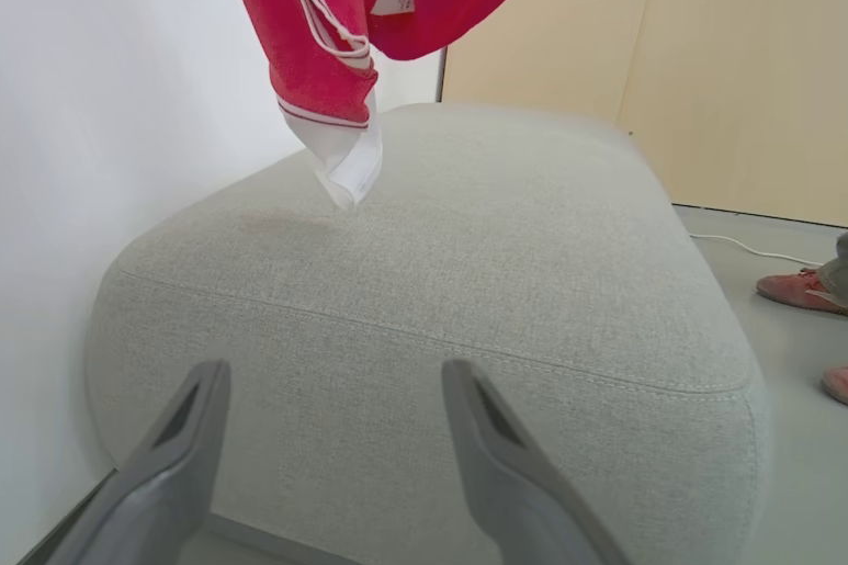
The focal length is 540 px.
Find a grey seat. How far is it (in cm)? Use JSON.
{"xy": [468, 282], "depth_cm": 39.6}
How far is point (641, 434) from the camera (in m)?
0.336
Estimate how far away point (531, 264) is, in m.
0.411
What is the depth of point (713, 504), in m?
0.339
